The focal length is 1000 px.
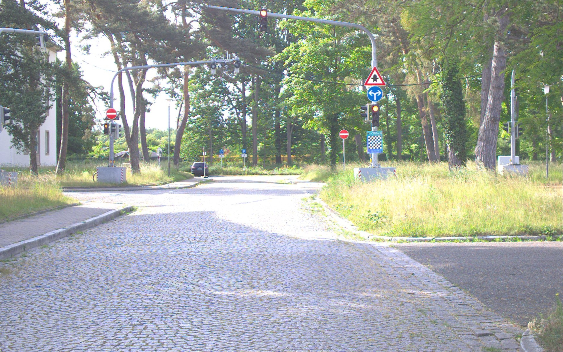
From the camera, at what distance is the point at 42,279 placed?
12703mm

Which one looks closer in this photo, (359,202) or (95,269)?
(95,269)

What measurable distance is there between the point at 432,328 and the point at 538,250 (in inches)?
306

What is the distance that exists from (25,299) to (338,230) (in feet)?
38.7

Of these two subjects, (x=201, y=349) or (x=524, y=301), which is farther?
(x=524, y=301)

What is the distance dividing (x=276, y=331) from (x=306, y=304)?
170cm

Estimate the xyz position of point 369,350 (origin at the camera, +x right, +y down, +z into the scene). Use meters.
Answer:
(0.72, 1.43, 8.13)

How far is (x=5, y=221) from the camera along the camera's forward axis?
21.6 metres

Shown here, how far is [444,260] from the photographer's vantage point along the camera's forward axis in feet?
49.9

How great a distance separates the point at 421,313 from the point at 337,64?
2333 inches

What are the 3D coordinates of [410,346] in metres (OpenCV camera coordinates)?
(1.09, 1.44, 8.34)

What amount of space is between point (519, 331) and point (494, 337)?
61 cm

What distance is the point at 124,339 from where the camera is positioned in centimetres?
842

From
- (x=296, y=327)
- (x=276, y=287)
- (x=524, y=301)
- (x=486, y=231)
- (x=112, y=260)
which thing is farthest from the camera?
(x=486, y=231)

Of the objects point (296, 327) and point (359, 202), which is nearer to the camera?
point (296, 327)

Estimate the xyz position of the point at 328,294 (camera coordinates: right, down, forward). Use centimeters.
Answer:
(56, 138, 1140)

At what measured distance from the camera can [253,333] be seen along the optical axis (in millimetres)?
8682

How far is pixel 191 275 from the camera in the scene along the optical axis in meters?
12.7

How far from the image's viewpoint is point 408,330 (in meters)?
9.07

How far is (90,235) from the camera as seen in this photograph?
68.3 ft

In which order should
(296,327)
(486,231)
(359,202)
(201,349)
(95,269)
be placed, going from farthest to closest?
(359,202)
(486,231)
(95,269)
(296,327)
(201,349)

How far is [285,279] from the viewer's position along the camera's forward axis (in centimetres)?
1248

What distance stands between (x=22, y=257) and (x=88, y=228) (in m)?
6.13
